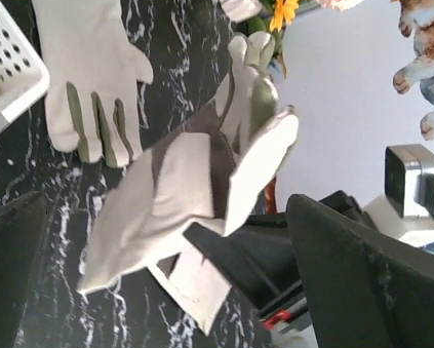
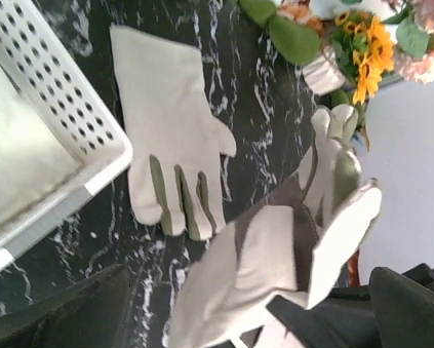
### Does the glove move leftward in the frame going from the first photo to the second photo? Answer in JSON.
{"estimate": "no"}

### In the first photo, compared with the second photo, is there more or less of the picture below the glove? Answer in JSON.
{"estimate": "more"}

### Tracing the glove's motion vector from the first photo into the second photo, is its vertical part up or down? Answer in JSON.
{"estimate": "down"}

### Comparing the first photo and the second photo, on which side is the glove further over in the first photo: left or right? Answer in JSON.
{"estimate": "left"}

